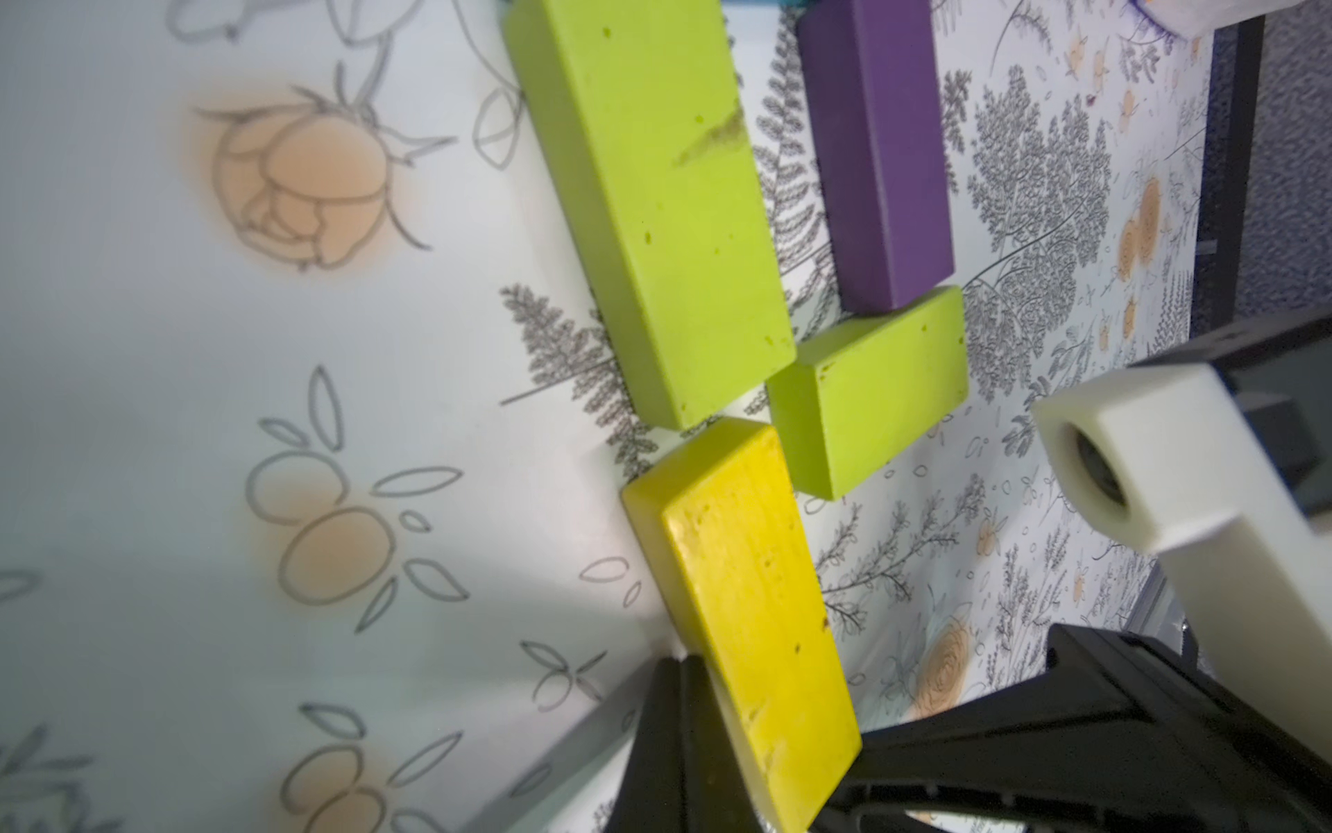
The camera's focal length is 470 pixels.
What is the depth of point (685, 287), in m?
0.072
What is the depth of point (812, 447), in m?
0.099
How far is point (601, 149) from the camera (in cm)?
6.2
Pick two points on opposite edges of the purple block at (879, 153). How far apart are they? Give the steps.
Real span ≈ 3.0 cm
Edges: (818, 161), (944, 146)
Span in pixels = sqrt((944 - 818)^2 + (161 - 146)^2) = 127 px
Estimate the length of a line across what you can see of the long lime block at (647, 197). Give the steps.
Real span ≈ 3.1 cm
Edges: (570, 224), (753, 162)
Span in pixels = sqrt((753 - 570)^2 + (224 - 162)^2) = 193 px
